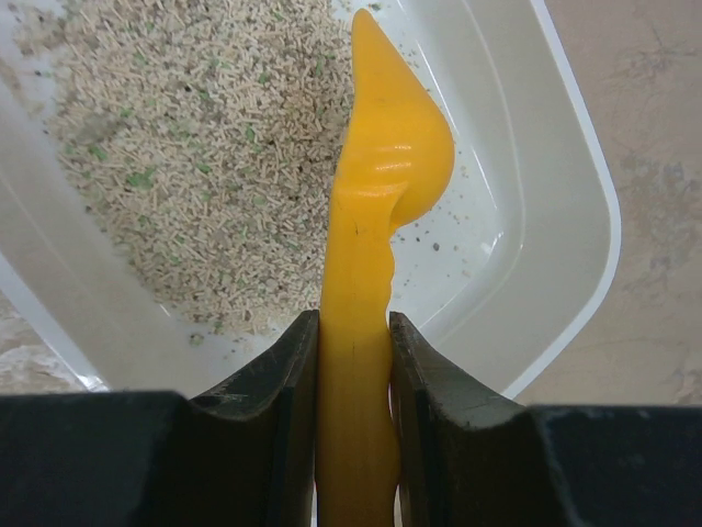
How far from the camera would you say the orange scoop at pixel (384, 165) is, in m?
It's 0.151m away.
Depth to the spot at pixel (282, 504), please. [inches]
I'd say 2.8in.
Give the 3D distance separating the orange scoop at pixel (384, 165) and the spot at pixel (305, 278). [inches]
Looks like 5.1in.
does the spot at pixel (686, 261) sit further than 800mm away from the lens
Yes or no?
No.
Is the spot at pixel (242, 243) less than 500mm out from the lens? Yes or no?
Yes.
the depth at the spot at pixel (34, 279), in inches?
Estimated at 6.4in.
